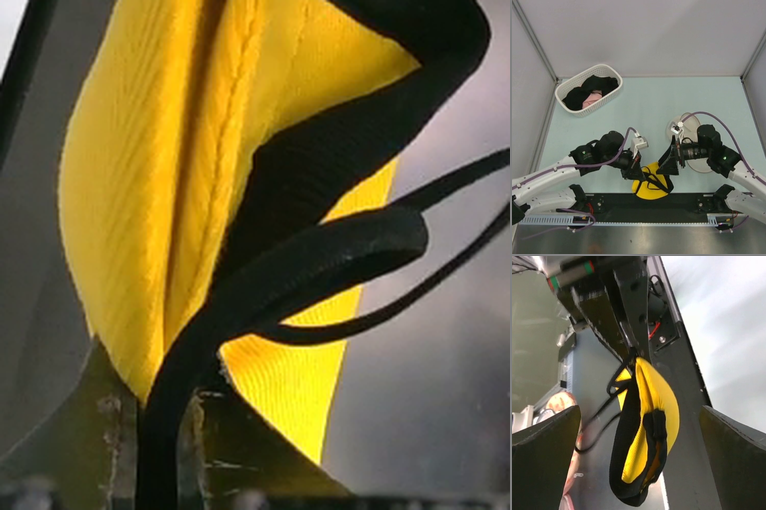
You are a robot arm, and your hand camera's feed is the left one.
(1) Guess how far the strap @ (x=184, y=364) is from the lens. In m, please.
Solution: 0.103 metres
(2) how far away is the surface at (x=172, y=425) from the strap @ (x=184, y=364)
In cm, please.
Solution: 0.9 centimetres
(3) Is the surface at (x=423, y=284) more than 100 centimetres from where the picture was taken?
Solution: Nope
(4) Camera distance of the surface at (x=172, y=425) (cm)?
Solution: 9.7 centimetres
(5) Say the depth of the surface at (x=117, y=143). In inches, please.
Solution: 4.2 inches
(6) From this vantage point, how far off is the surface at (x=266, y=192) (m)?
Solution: 0.132 metres
